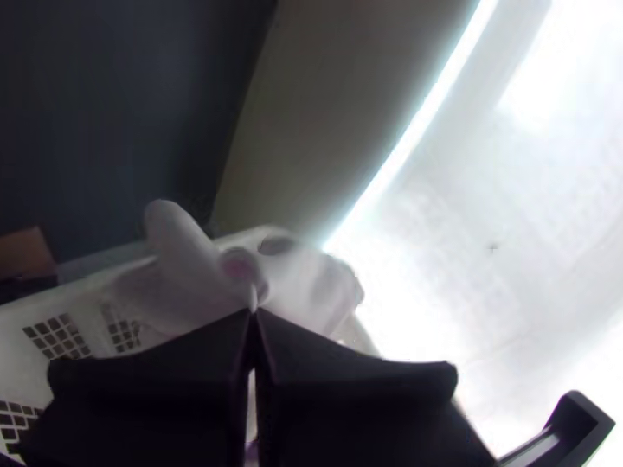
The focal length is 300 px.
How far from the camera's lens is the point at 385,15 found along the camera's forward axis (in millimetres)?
522

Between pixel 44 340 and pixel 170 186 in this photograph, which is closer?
pixel 44 340

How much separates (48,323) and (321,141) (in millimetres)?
720

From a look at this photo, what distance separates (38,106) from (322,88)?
0.799m

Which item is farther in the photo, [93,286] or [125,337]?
[125,337]

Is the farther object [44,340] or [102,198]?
[102,198]

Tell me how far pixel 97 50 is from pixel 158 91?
243 mm

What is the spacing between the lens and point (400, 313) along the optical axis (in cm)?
67.7

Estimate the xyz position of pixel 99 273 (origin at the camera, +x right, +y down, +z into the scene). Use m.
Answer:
(-0.283, 0.055, 0.326)

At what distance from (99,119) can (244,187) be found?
0.571 metres

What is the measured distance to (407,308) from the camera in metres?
0.662

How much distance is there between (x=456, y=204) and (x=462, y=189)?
32 millimetres

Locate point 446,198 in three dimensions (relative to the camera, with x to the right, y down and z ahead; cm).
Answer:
(27.1, -6.9, 55.2)

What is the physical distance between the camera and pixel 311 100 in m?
0.754

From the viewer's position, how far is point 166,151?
93.0cm

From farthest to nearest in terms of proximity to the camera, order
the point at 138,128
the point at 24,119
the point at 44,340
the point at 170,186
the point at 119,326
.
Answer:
the point at 170,186 > the point at 138,128 > the point at 24,119 > the point at 119,326 > the point at 44,340

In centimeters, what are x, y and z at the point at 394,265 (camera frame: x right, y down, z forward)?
(19.6, 7.1, 67.4)

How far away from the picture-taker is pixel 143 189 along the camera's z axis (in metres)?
0.985

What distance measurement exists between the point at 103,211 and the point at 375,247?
968 mm

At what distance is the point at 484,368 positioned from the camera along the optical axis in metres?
0.529

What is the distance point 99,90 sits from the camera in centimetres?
61.5

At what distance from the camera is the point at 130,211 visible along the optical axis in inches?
40.05

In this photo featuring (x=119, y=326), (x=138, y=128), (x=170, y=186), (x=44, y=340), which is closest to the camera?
(x=44, y=340)
